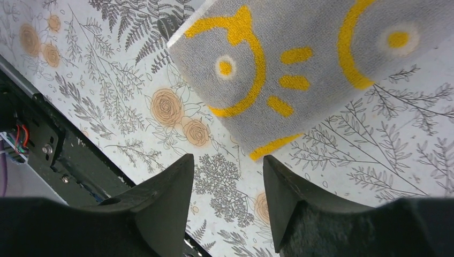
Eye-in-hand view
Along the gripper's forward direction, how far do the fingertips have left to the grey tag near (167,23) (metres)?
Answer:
Projected onto the approach axis, the distance from the fingertips to the grey tag near (167,23) comes to 0.129 metres.
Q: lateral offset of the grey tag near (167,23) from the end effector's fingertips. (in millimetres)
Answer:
The left-right offset of the grey tag near (167,23) with respect to the end effector is 56 millimetres left.
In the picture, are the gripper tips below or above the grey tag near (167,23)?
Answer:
The gripper tips appear below the grey tag near (167,23) in the picture.
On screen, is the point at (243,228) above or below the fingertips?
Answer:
In the photo, the point at (243,228) is below the fingertips.
